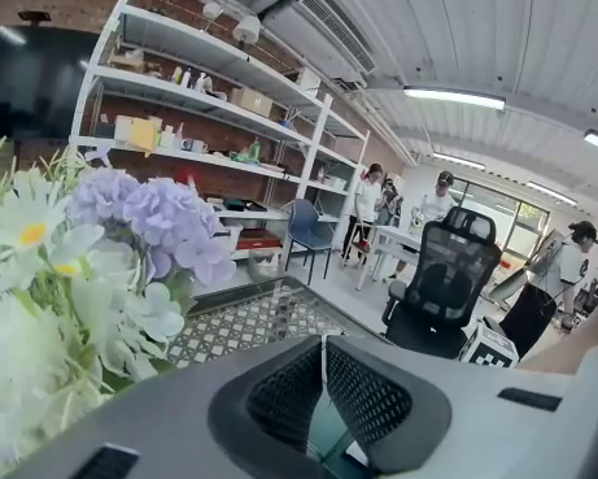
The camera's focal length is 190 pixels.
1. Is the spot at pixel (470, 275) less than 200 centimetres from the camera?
Yes.
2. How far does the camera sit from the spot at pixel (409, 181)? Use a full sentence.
In this image, the depth of the spot at pixel (409, 181) is roughly 482 centimetres.
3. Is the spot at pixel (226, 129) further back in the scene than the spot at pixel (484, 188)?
No.
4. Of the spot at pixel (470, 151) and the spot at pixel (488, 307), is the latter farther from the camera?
No.
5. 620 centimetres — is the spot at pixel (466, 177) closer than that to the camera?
Yes.
